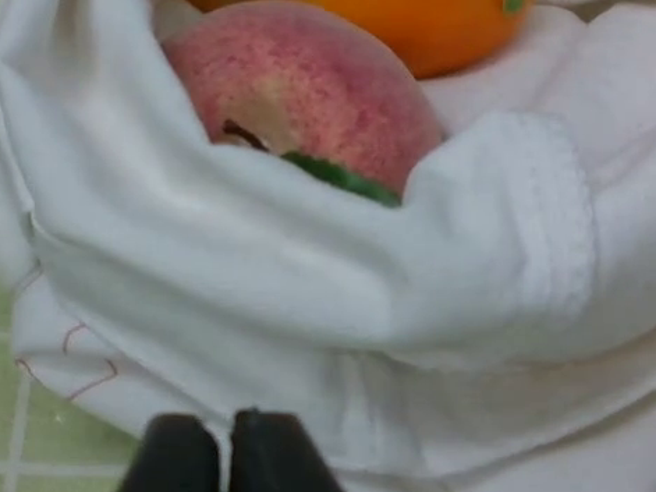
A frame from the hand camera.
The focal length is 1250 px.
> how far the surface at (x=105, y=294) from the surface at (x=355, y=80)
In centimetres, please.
7.7 centimeters
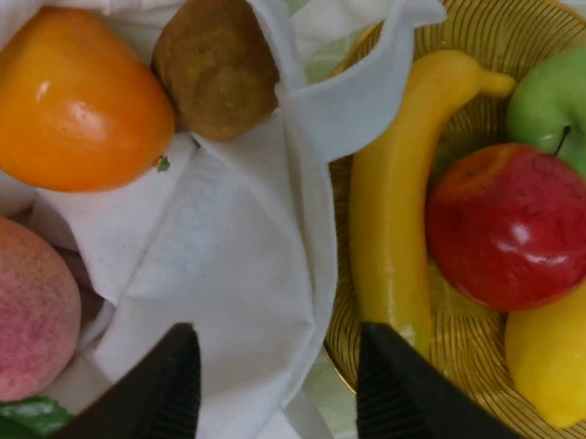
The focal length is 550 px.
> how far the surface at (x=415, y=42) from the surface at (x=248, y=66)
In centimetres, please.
13.1 centimeters
